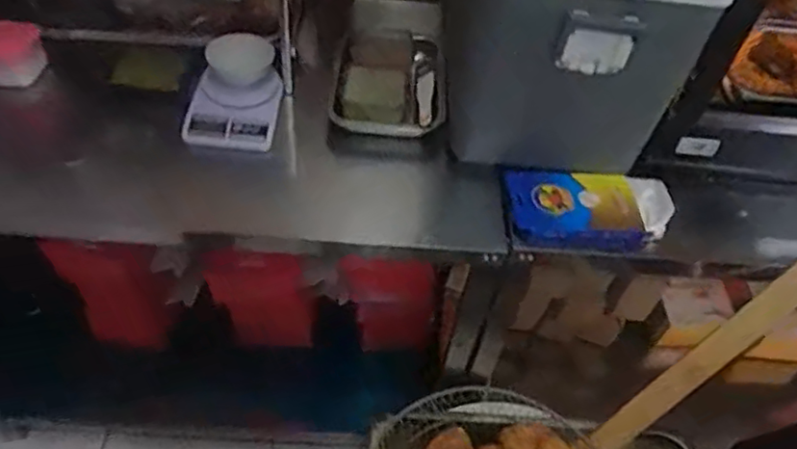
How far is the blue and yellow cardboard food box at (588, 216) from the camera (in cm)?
93.5
